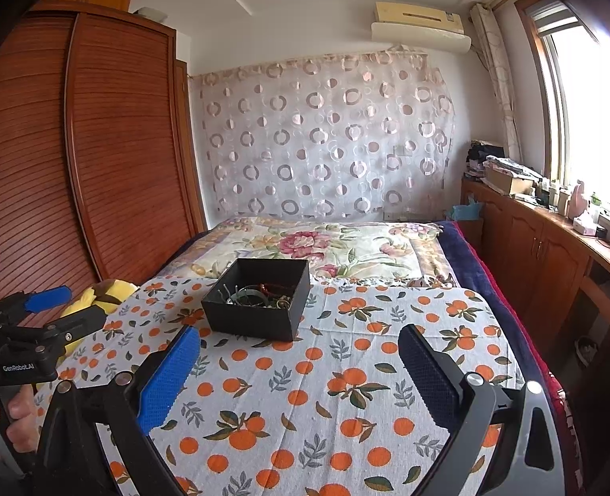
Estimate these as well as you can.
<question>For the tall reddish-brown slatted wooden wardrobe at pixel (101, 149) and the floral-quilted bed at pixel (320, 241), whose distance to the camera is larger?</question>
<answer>floral-quilted bed</answer>
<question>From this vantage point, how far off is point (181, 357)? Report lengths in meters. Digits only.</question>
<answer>0.084</answer>
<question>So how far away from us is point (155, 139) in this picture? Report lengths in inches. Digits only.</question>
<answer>40.0</answer>
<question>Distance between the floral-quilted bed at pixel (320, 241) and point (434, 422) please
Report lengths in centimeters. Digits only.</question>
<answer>110.8</answer>
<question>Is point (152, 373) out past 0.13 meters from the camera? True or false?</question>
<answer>False.</answer>
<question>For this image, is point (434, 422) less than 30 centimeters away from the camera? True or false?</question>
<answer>True.</answer>
